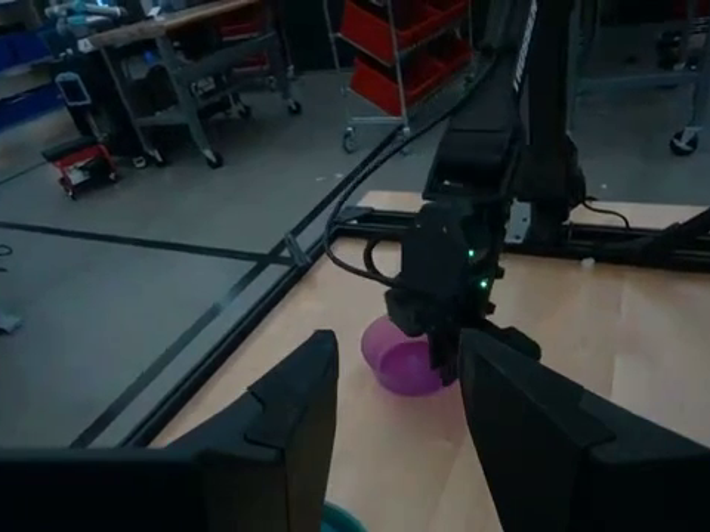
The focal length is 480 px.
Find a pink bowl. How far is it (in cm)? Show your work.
Location: (394, 352)
Endpoints: (383, 316), (412, 395)
Size in the image = sqrt((412 - 383)**2 + (395 - 316)**2) = 84 px
Real size ~ 10.0 cm
Depth = focal length * real size / size in the image = 480 * 10.0 / 84 = 57.1 cm
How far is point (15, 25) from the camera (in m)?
5.017
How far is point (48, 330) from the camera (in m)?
2.194
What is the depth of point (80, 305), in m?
2.330
